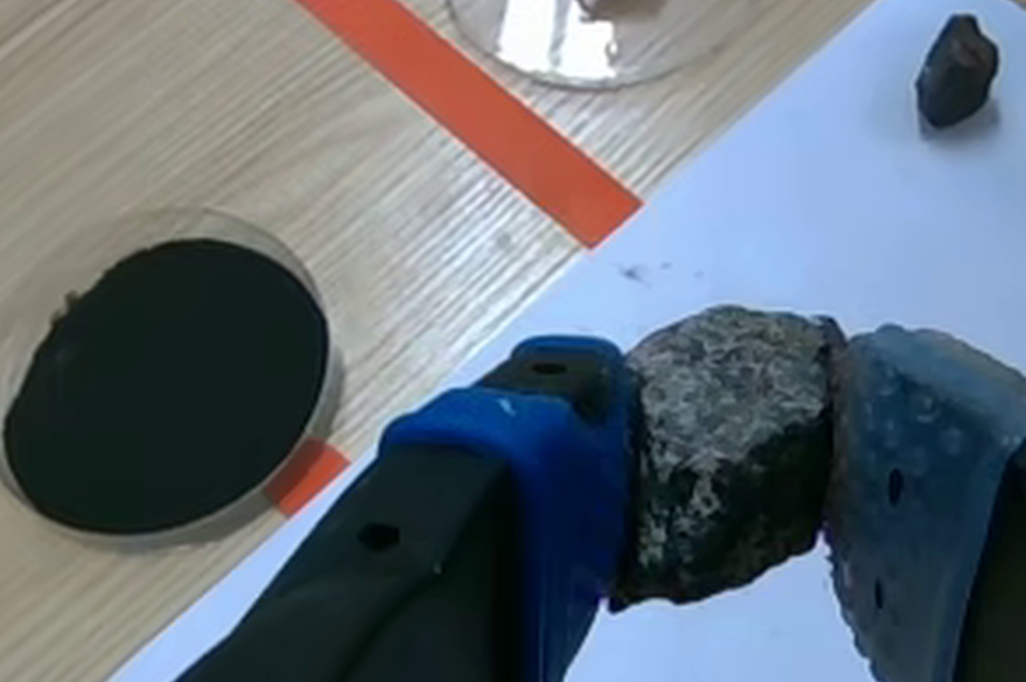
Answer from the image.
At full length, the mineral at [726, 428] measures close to 0.030 m.
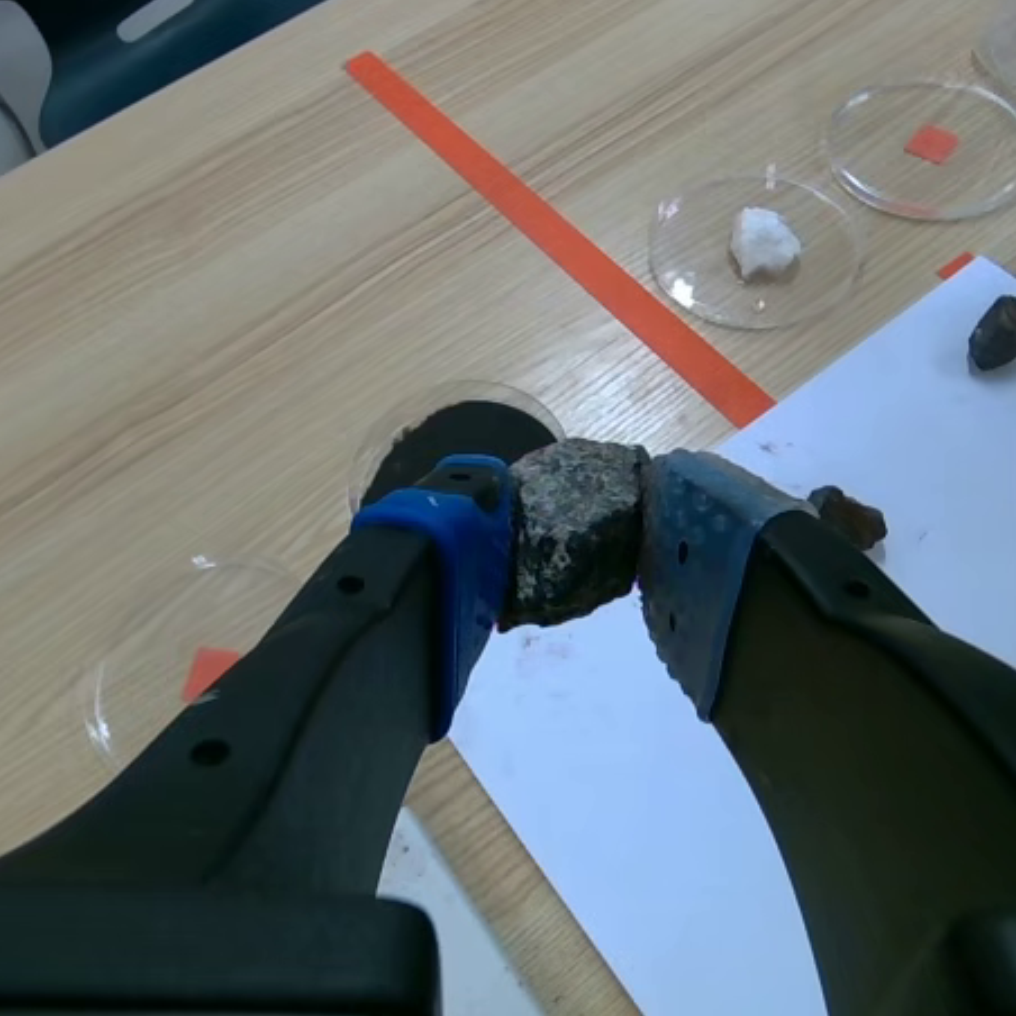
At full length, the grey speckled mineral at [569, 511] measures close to 0.029 m.
